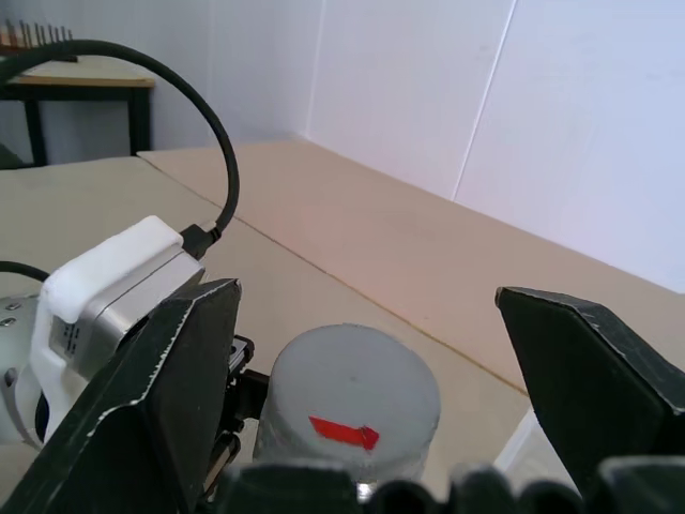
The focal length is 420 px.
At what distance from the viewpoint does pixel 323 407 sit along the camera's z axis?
0.120 meters

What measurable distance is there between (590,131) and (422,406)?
0.636 m

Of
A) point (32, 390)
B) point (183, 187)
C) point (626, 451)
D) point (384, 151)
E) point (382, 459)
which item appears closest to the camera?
point (626, 451)

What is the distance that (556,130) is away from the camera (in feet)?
2.093

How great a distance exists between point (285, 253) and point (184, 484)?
445 millimetres

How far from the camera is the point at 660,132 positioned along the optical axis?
22.09 inches

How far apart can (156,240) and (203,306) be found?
2.85 inches

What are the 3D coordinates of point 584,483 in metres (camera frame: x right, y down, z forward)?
(0.041, 0.038, 0.070)

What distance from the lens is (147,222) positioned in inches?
5.58

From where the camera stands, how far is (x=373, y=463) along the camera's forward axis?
0.353 ft

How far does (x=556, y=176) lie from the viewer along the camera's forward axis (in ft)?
2.148

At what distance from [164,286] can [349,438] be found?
0.074 meters

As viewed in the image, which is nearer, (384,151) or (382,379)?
(382,379)

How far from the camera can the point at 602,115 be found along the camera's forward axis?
597 mm

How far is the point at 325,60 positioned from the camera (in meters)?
0.851

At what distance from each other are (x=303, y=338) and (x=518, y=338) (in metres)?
0.068

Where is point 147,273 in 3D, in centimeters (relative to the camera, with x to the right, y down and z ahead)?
(-6.1, 0.6, 13.3)

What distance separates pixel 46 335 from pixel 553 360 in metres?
0.137

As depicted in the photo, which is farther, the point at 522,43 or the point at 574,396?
the point at 522,43

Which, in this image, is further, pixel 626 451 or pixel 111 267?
pixel 111 267

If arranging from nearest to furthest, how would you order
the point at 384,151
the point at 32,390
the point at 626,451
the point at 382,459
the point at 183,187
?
the point at 626,451 → the point at 382,459 → the point at 32,390 → the point at 183,187 → the point at 384,151

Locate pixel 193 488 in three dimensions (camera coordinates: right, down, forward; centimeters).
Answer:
(-2.4, 3.8, 6.8)

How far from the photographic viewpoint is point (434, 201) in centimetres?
76.8
